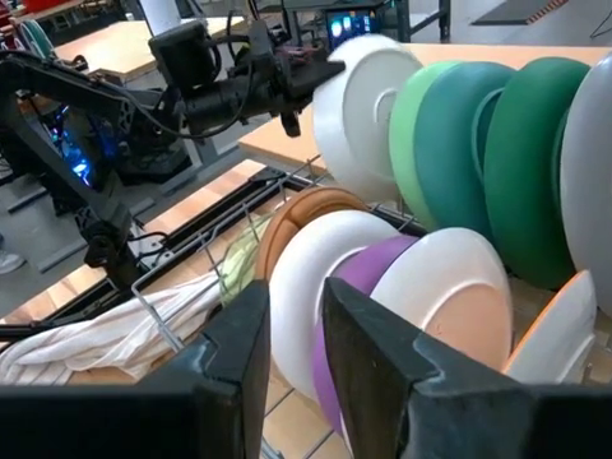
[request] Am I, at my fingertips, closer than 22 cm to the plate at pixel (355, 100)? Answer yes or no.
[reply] No
